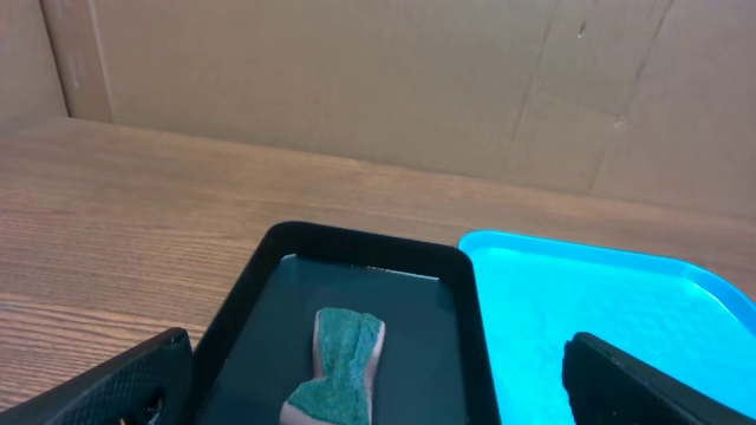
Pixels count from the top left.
In which direction and by how much should the end effector translate sideways to align with the sponge at (343, 366)? In centimeters, please.
left by 2.4
Which way, up or down in its own camera frame, should the end effector shift to point directly at the sponge at (343, 366)?
down
find the forward offset of the sponge at (343, 366) from the fingertips along the gripper's axis
In centimeters, please. Just the number.
11.1
